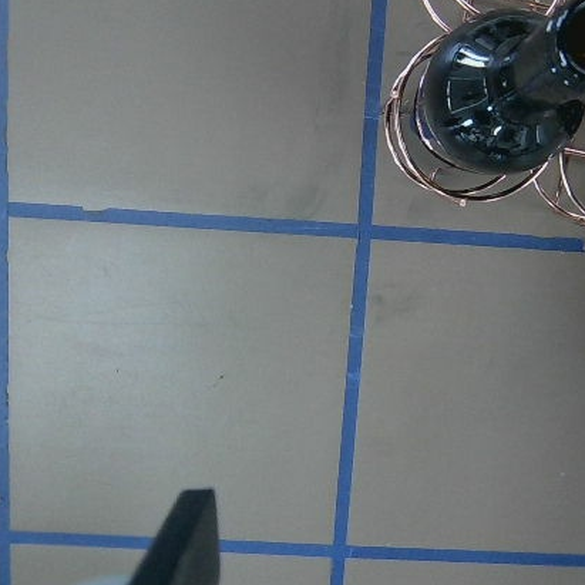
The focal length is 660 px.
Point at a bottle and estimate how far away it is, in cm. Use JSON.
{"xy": [508, 78], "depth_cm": 24.7}
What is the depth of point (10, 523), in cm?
47.5
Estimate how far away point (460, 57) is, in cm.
27.7
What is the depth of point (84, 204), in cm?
44.3
